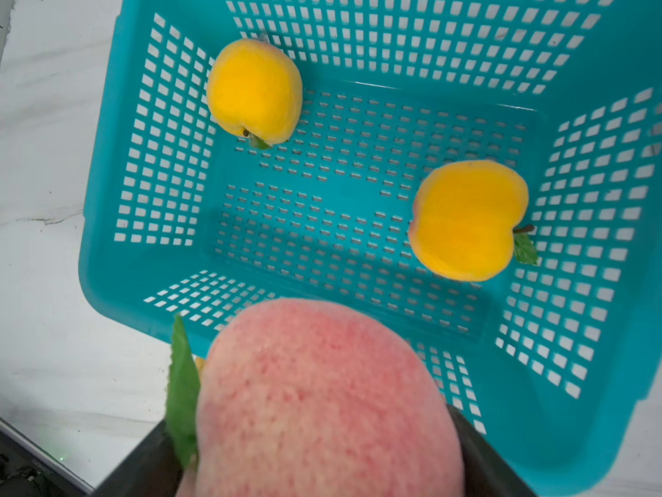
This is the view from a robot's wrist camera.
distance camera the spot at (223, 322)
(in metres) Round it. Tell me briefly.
The depth at the spot at (223, 322) is 0.22 metres.
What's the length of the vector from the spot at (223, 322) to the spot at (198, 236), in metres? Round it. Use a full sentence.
The segment joining the spot at (223, 322) and the spot at (198, 236) has a length of 0.11 metres.
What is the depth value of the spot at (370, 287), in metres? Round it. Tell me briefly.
The depth at the spot at (370, 287) is 0.28 metres.
